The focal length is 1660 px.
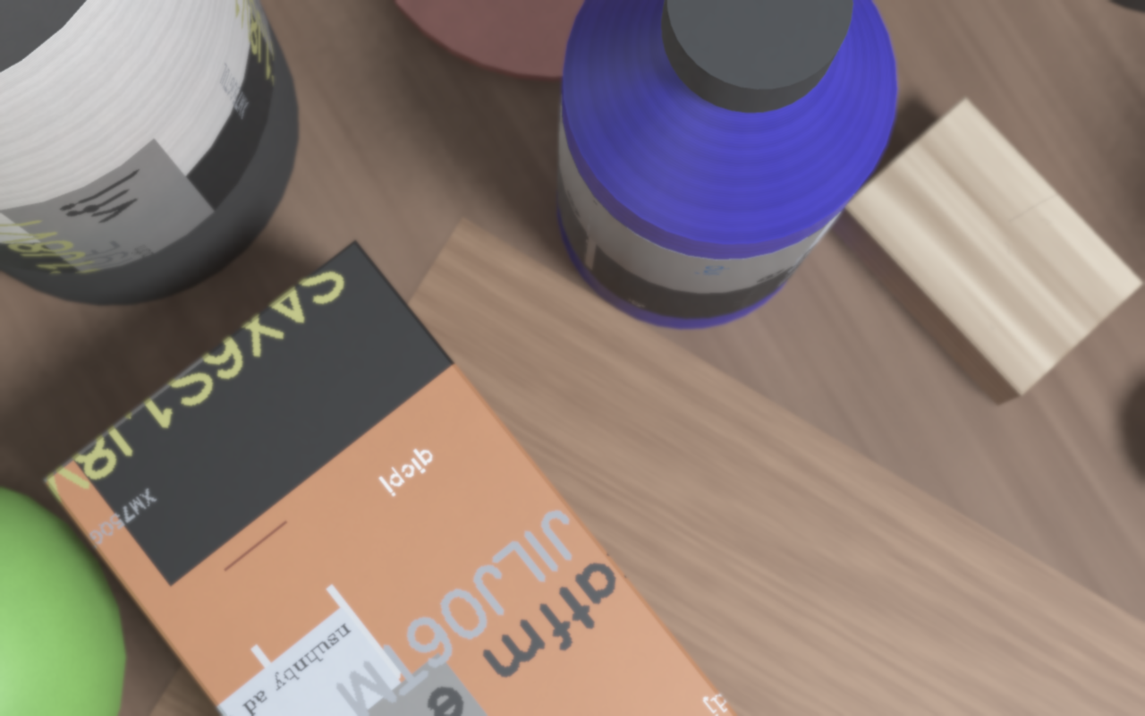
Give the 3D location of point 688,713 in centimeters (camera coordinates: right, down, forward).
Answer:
(2.2, 6.9, 32.0)

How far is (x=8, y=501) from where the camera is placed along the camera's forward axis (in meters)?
0.340

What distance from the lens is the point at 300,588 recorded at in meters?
0.322

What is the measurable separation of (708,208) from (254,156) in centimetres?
11.4

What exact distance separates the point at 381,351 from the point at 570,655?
0.231 feet

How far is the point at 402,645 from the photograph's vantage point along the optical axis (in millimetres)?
321

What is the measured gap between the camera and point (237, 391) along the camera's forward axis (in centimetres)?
32.7

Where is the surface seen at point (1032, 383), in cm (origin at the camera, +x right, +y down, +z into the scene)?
(10.4, 0.6, 37.5)

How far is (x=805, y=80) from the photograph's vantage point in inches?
10.45

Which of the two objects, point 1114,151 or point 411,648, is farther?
point 1114,151

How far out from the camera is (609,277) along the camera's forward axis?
369 mm

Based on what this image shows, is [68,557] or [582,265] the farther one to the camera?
[582,265]

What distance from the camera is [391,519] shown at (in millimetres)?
324

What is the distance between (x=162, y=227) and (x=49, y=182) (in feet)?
0.176

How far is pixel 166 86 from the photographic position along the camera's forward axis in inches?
11.43

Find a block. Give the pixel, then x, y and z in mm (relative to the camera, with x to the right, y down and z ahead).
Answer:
[984, 253], at (94, -24, 379)

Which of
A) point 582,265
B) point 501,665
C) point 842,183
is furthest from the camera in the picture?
point 582,265

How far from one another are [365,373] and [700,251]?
0.071 meters
